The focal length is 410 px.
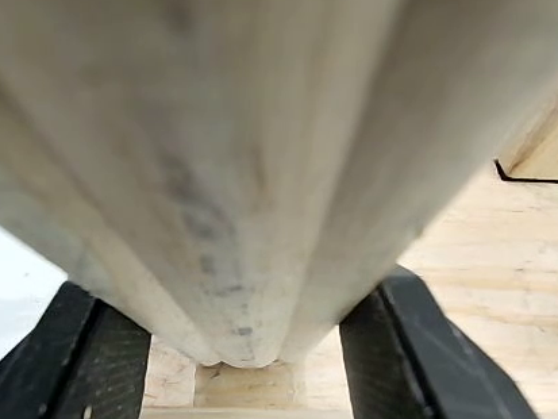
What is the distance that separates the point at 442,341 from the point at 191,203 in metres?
0.04

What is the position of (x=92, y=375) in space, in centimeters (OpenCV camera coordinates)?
(-2.8, 2.5, 5.9)

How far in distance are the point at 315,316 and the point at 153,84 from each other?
0.06m

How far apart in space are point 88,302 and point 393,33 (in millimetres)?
58

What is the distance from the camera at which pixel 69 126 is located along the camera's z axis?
3.7cm

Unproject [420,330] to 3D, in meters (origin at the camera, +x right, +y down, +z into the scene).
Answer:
(0.021, 0.018, 0.063)

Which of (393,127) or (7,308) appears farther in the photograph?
(7,308)

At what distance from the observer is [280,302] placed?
0.07 meters

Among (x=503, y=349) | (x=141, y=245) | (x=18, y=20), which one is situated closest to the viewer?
(x=18, y=20)

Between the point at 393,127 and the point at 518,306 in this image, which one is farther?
the point at 518,306

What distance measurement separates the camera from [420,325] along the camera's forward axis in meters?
0.06

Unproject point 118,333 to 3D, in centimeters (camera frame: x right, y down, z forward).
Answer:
(-2.8, 2.1, 6.7)

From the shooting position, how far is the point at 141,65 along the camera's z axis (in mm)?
33

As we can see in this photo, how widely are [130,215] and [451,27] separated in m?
0.04

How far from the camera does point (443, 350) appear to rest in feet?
0.20

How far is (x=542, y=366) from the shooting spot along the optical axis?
5.17 inches

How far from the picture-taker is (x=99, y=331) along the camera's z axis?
0.06 metres

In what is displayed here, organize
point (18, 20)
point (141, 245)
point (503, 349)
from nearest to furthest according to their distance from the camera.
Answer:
point (18, 20), point (141, 245), point (503, 349)

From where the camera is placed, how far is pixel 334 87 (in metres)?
0.04

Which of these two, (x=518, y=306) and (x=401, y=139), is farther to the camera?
(x=518, y=306)

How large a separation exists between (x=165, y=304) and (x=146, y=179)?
0.093 ft

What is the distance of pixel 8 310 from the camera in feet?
0.50
